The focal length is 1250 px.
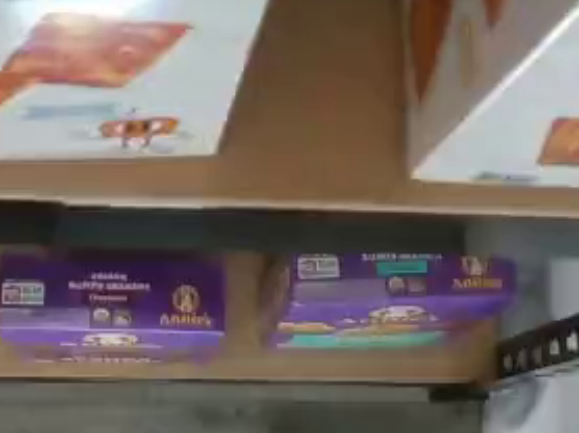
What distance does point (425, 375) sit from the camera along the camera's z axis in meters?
0.982

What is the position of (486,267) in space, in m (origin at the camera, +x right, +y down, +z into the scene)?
(0.121, 0.031, 0.783)

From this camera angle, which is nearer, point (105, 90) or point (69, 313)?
point (105, 90)

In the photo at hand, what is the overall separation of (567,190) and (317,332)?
56.3 cm

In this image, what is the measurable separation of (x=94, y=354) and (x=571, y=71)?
677 mm

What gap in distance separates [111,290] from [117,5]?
56.0 centimetres

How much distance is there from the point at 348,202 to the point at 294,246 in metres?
0.049

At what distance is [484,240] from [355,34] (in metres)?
0.074

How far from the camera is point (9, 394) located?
1.001m

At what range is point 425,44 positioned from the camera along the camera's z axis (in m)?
0.291

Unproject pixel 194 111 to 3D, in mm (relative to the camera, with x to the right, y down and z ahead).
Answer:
(-20, -23, 270)

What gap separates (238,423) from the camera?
1.019m

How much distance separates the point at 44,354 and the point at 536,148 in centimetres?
64.7

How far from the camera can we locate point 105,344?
2.654 ft

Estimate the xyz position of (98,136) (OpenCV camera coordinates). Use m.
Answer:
(-0.043, -0.018, 0.284)

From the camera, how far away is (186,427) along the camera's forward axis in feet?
3.324

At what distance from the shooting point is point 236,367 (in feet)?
3.160

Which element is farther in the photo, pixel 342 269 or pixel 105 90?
pixel 342 269

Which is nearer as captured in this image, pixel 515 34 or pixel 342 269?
pixel 515 34

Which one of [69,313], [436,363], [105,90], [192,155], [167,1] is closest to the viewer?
[167,1]

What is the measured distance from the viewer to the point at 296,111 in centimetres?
31.5

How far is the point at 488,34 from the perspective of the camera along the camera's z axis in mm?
242

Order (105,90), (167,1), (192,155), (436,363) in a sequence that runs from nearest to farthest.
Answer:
(167,1), (105,90), (192,155), (436,363)
